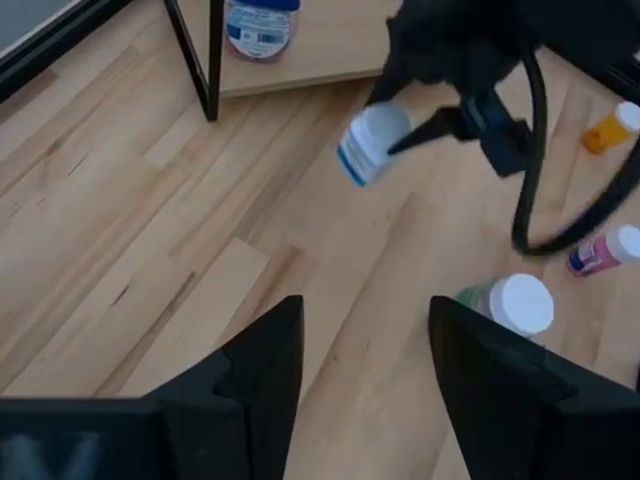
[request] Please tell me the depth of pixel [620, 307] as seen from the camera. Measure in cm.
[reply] 51.3 centimeters.
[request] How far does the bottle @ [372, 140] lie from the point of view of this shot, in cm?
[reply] 35.3 centimeters.
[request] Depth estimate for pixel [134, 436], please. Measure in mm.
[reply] 35 millimeters.
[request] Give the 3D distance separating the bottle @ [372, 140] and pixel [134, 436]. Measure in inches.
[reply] 13.3 inches.
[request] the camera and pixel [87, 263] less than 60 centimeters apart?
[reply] Yes.
